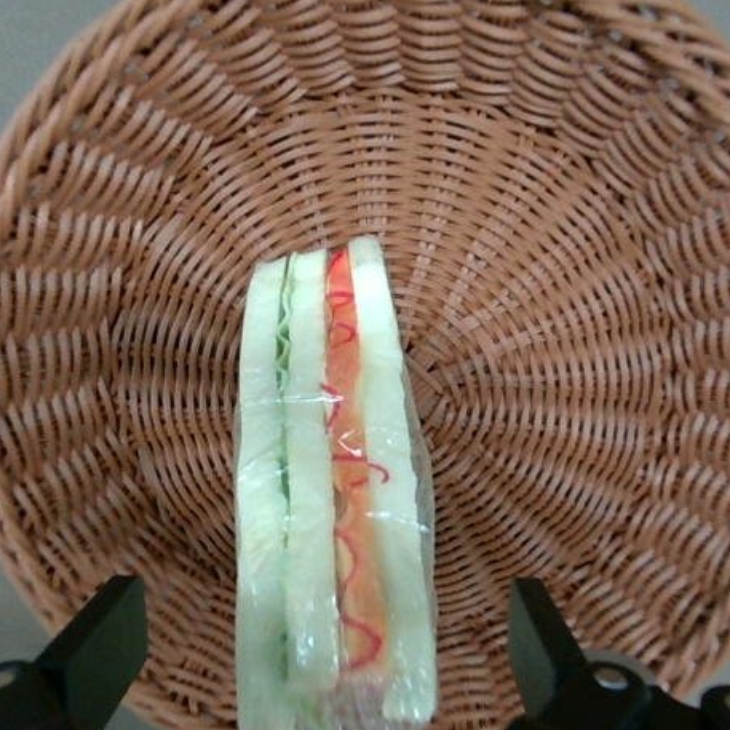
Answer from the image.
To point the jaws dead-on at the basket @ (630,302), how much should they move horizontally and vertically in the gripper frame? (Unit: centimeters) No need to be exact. 11 cm to the right, 7 cm up
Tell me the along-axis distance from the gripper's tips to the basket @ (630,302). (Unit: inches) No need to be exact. approximately 3 in
